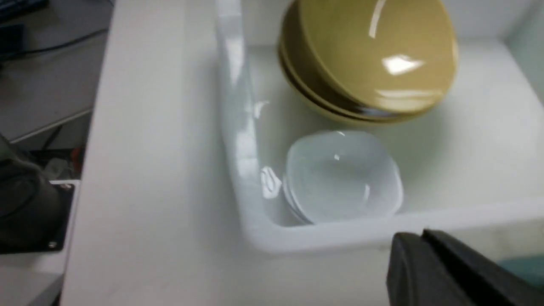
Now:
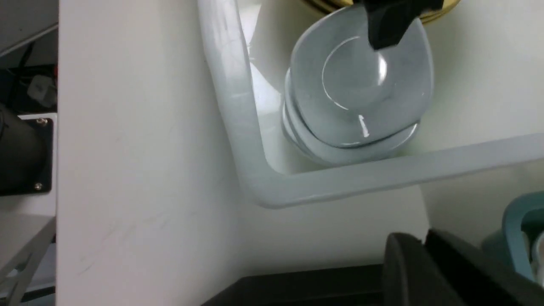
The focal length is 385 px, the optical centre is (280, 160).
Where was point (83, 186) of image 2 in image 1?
[96, 245]
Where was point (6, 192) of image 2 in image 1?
[24, 247]
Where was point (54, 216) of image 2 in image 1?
[62, 274]
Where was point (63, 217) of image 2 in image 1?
[75, 271]
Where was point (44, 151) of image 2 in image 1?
[65, 211]
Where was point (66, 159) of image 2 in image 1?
[84, 220]
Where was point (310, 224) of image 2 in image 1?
[305, 292]
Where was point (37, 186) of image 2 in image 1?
[51, 244]
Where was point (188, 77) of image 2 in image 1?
[201, 154]
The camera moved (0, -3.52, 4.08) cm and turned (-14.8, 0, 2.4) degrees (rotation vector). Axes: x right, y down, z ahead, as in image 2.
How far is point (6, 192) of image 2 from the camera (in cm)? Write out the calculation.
Match in image 1: (24, 247)
Lens distortion: small
Without the rotation = (24, 247) rotated by (14.8, 0, -2.4) degrees = (33, 156)
Disparity in y = 156 − 192 = -36 px
Pixels from centre = 156 − 160 = -4 px
Depth = (focal length × move down − pixels from centre × move ahead) / disparity = (385 × (-3.52) − (-4) × 4.08) / (-36) = (-1355.2 − (-16.32)) / (-36) = -1338.88 / (-36) = 37.2 cm
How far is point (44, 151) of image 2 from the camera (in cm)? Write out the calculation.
Match in image 1: (65, 211)
Lens distortion: small
Without the rotation = (65, 211) rotated by (14.8, 0, -2.4) degrees = (66, 120)
Disparity in y = 120 − 151 = -31 px
Pixels from centre = 120 − 160 = -40 px
Depth = (focal length × move down − pixels from centre × move ahead) / disparity = (385 × (-3.52) − (-40) × 4.08) / (-31) = (-1355.2 − (-163.2)) / (-31) = -1192 / (-31) = 38.5 cm
